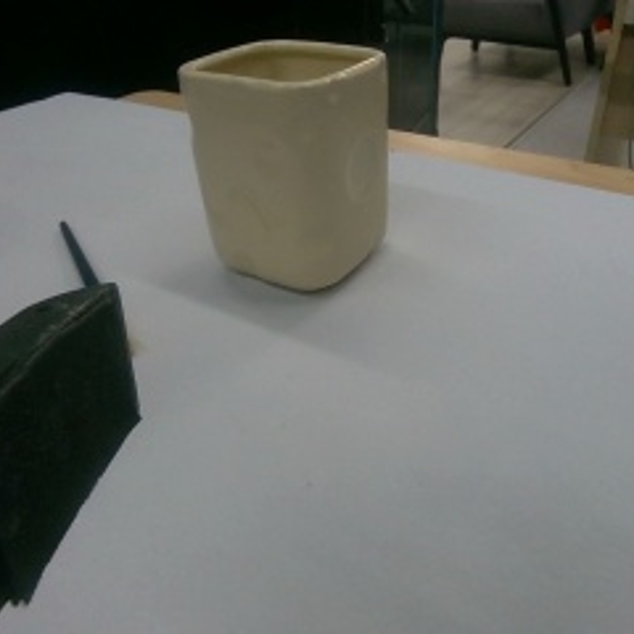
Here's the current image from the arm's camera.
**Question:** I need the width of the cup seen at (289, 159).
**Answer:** About 10 centimeters.

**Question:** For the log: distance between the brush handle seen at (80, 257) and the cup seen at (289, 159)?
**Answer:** About 16 centimeters.

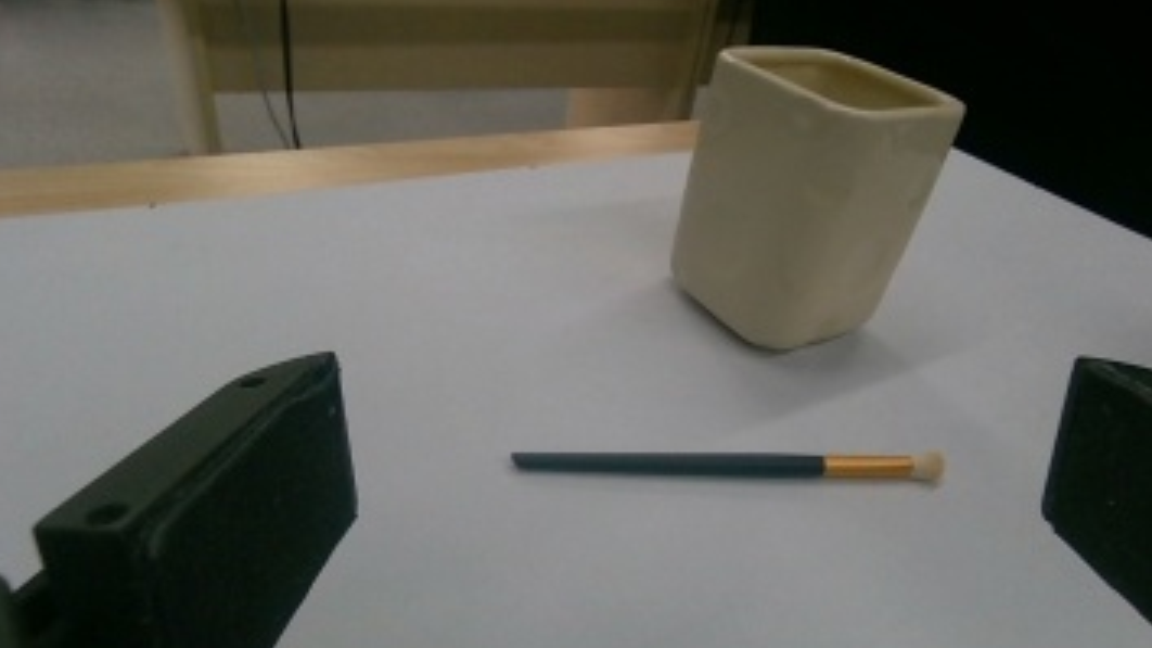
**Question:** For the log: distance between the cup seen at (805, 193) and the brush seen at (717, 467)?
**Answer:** About 11 centimeters.

